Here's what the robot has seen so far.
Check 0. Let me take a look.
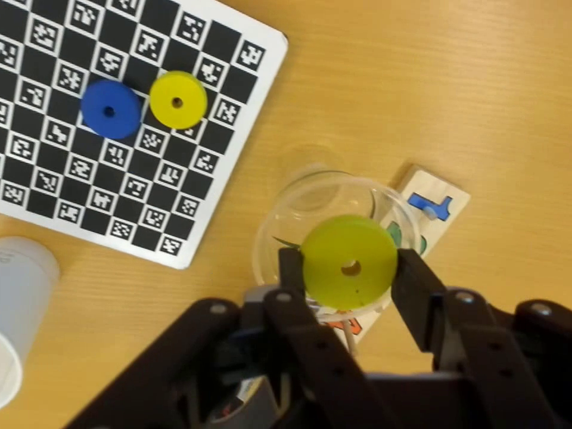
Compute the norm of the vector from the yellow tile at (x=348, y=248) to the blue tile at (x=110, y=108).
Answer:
Approx. 8.0 inches
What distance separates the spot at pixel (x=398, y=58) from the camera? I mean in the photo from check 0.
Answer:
Approx. 12.1 inches
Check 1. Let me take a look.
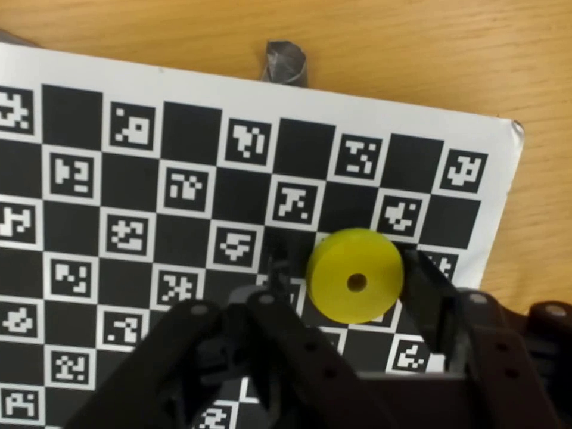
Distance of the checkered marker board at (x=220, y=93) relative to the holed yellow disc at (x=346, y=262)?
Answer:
Approx. 2.9 inches
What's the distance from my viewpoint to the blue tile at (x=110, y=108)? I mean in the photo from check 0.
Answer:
Approx. 11.2 inches
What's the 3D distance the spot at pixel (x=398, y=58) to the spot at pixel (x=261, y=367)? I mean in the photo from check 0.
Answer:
Approx. 10.0 inches
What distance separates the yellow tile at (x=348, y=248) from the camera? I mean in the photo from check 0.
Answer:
Approx. 6.4 inches
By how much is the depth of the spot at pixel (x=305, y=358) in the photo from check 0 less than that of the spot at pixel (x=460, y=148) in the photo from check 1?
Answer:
2.7 inches
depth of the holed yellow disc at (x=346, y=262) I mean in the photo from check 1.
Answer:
Approx. 6.3 inches
